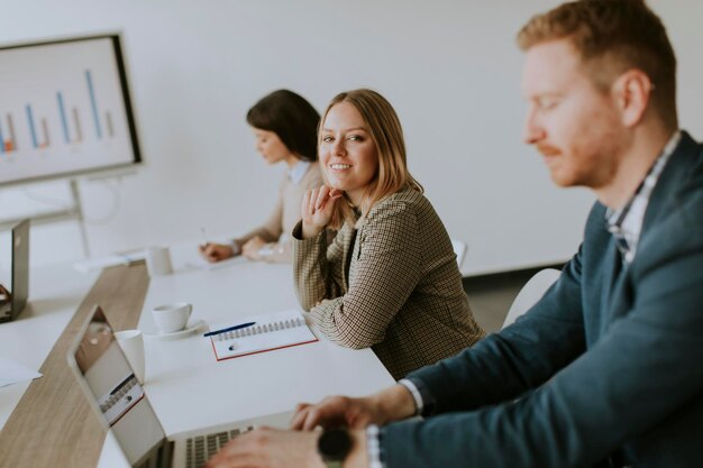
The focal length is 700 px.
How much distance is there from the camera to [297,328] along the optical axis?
1.74 metres

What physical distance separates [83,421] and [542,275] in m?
1.06

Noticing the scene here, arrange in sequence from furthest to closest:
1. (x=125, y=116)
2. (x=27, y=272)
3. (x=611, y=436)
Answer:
(x=125, y=116), (x=27, y=272), (x=611, y=436)

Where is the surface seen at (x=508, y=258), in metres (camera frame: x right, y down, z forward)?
(0.98, 0.15, 4.39)

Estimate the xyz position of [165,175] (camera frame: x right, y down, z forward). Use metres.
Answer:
(-1.04, -0.33, 3.95)

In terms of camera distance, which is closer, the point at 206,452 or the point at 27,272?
the point at 206,452

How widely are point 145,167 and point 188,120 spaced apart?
35cm

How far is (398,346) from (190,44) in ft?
8.82

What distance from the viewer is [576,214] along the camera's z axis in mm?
4398

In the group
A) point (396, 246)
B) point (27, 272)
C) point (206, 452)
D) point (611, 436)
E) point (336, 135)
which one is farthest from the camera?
point (27, 272)

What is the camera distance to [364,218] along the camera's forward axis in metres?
1.87

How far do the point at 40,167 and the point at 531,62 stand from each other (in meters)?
3.25

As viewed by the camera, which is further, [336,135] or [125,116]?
[125,116]

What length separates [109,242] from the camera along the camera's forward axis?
3963 millimetres

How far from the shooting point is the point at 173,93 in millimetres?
3873

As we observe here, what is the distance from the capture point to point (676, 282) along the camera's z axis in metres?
0.81

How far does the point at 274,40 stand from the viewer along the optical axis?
393 cm

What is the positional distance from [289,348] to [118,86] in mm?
2544

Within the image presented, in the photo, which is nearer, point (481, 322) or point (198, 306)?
point (198, 306)

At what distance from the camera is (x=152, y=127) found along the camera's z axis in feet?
12.7

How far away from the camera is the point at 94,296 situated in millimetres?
2336

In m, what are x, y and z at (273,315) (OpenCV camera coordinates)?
(-0.21, 0.22, 1.87)

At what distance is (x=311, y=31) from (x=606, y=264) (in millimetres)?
3235
